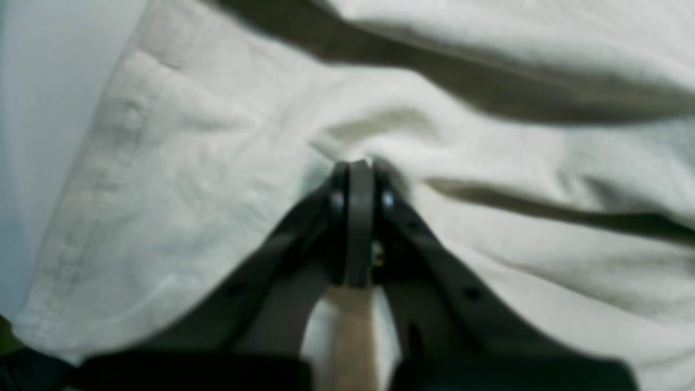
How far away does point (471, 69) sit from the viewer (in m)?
0.115

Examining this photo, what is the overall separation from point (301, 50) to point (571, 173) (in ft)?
0.391

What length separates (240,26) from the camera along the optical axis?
0.365 ft

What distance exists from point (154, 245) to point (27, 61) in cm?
7.9

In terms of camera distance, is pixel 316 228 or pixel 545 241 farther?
pixel 545 241

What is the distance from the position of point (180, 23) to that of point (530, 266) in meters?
0.170

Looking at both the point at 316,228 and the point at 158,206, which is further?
the point at 158,206

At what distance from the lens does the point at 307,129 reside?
4.69 inches

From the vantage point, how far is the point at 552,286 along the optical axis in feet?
0.417

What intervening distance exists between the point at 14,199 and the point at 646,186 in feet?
0.797

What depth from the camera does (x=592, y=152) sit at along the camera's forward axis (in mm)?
118

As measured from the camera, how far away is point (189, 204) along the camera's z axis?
0.120 meters

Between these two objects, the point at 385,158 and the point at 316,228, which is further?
the point at 385,158

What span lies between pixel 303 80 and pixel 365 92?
26 millimetres

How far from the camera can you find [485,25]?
107mm

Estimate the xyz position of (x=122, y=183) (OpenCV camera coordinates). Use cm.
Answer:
(-9.2, -0.6, 11.7)

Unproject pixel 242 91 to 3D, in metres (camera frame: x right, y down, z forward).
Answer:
(-0.044, -0.043, 0.118)

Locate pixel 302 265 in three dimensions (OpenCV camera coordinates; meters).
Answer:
(-0.014, 0.018, 0.079)

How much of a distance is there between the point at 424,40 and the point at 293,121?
59 millimetres

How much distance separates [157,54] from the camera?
0.364 ft

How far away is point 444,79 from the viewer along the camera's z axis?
119mm
